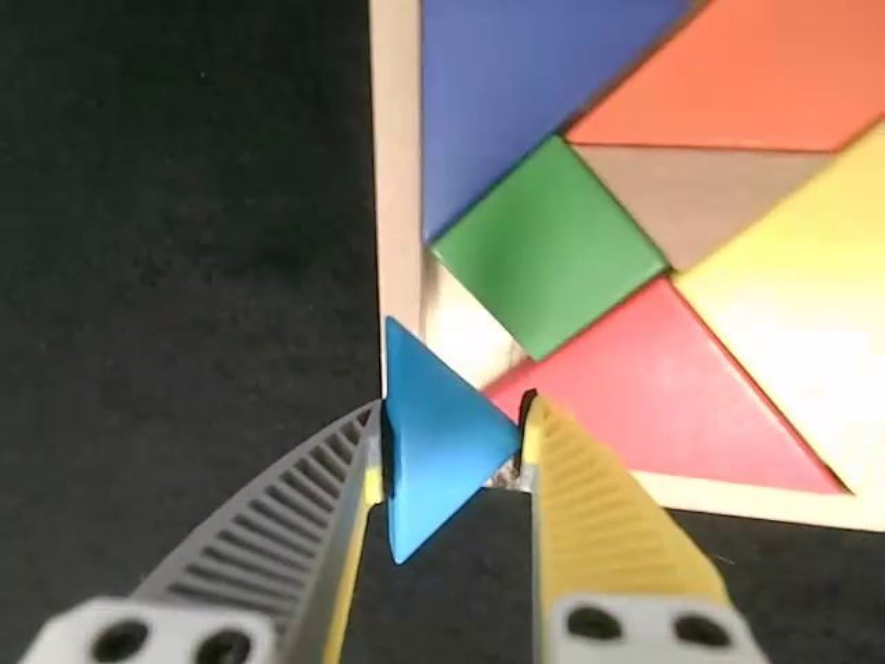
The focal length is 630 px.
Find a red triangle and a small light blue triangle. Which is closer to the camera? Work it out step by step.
Red triangle: pixel (649, 386), depth ≈ 14.5 cm
Small light blue triangle: pixel (430, 440), depth ≈ 11.4 cm
Comparison: 11.4 < 14.5
Closer to the camera: small light blue triangle
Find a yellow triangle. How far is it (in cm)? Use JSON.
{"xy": [802, 318], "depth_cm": 13.3}
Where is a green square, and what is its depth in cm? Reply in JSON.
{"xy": [552, 248], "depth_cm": 13.6}
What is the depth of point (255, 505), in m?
0.095
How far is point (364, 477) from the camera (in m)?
0.108
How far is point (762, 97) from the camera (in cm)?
11.6
